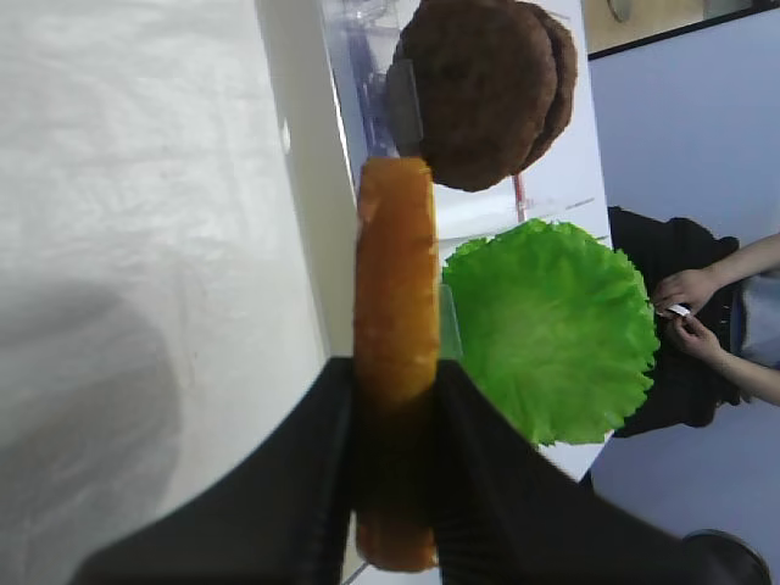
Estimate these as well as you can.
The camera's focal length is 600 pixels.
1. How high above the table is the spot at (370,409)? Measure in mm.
122
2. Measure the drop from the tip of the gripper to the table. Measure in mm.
117
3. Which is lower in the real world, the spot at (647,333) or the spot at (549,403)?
spot at (549,403)
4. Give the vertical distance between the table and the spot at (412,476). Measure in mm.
126
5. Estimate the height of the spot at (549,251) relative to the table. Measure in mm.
74
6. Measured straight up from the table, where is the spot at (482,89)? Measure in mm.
64
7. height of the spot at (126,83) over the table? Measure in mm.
0
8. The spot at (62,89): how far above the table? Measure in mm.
0
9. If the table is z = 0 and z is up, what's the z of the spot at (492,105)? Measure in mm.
68
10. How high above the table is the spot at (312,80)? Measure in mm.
17
